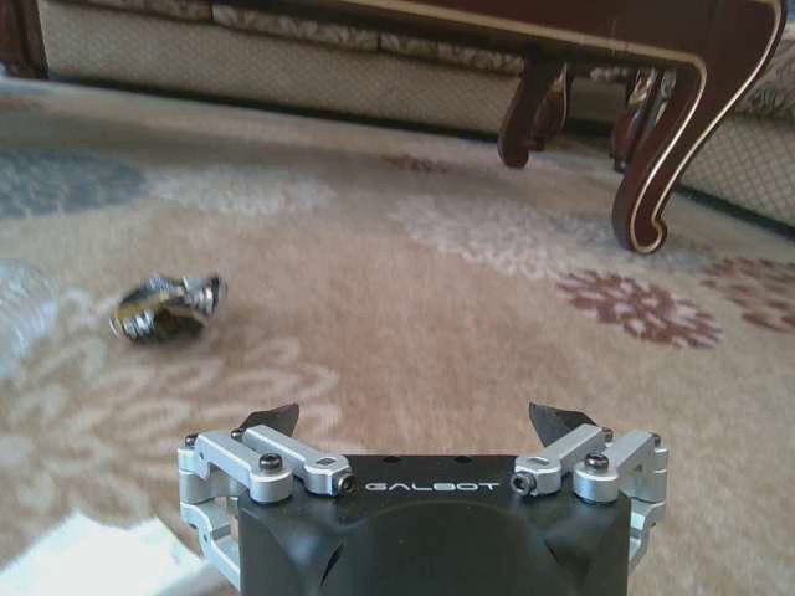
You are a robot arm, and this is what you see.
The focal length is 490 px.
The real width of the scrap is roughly 8.6 cm.
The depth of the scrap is 39.0 cm.
